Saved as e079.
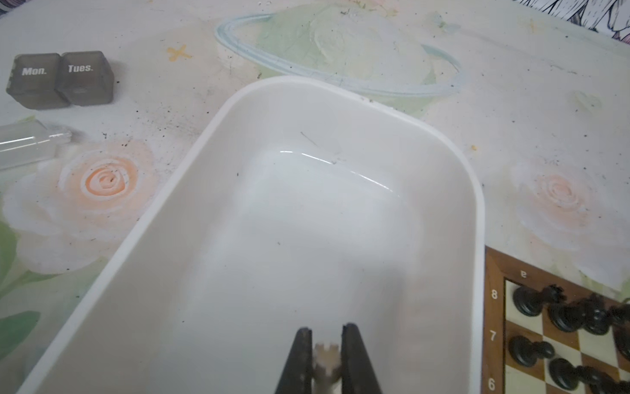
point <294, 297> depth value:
0.19 m
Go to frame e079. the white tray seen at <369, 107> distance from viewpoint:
0.19 m
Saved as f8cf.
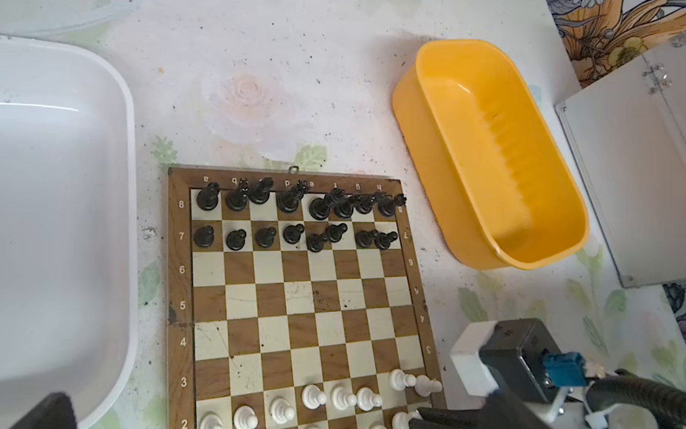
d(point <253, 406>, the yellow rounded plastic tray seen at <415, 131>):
0.31 m
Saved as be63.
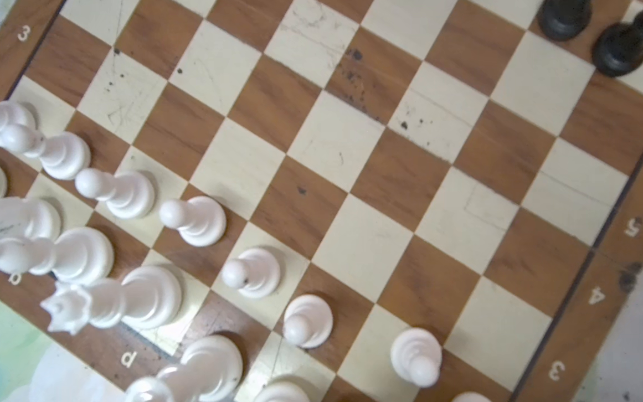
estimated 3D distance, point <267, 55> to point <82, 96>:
0.07 m
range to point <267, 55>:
0.14 m
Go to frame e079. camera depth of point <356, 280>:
0.20 m
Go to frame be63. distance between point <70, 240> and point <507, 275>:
0.14 m
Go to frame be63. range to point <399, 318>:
0.12 m
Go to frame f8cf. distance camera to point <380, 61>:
0.52 m
